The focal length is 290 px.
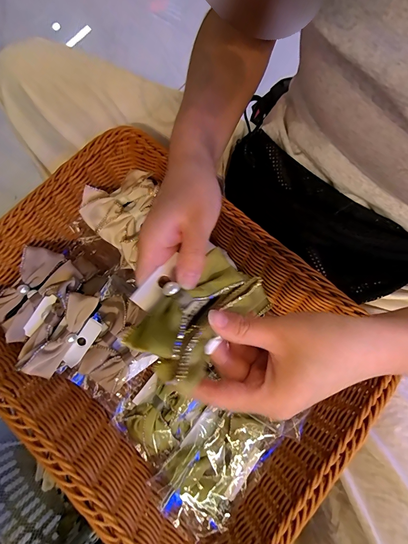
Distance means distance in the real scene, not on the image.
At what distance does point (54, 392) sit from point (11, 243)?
0.16m

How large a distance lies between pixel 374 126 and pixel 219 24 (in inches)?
7.94

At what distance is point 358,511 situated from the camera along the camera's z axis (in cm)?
23.9

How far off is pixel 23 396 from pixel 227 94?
339mm

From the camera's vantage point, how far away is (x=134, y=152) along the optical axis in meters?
0.35

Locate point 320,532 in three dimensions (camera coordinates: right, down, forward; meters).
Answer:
(0.103, 0.230, 0.259)

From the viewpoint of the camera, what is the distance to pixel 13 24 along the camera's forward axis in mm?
1036

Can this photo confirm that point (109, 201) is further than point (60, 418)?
Yes

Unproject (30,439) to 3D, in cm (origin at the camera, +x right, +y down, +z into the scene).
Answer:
(-14.9, 14.3, 25.1)

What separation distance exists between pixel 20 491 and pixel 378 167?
75.0 cm

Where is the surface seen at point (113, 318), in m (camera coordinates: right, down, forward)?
(-0.097, 0.050, 0.315)

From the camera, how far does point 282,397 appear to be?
17.3cm

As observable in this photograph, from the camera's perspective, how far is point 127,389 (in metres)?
0.31

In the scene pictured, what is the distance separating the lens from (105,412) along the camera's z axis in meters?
0.32

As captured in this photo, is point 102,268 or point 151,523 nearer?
point 151,523

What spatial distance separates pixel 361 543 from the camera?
23.2 centimetres

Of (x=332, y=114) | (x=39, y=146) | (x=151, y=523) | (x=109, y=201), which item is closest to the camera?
(x=332, y=114)

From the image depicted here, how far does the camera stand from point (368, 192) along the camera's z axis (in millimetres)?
253

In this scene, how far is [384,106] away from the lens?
0.18 meters

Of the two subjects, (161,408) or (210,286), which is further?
(161,408)

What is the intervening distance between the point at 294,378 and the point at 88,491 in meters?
0.20

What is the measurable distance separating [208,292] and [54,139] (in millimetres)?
341

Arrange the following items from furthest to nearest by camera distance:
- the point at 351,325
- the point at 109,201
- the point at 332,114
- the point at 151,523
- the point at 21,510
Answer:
1. the point at 21,510
2. the point at 109,201
3. the point at 151,523
4. the point at 332,114
5. the point at 351,325
